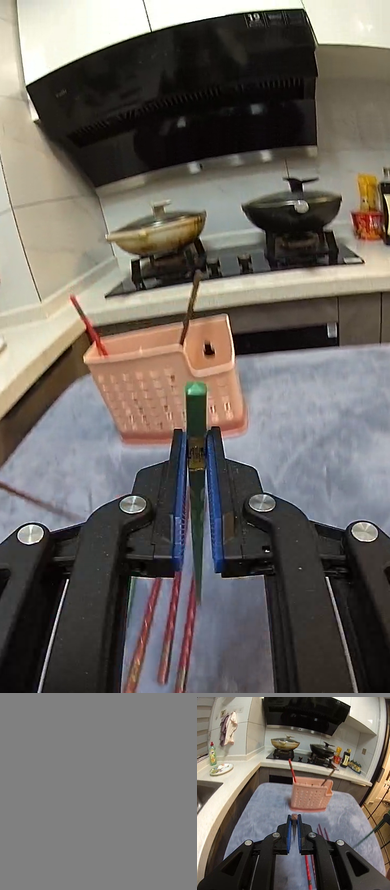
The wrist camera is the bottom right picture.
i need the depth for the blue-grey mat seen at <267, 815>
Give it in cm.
37.3 cm
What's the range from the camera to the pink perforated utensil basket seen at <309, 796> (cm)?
37.2 cm
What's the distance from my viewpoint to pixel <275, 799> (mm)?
471 mm
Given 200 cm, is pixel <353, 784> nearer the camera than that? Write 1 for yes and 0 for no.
1
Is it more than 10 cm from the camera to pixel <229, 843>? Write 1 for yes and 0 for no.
1
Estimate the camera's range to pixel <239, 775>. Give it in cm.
48.1 cm
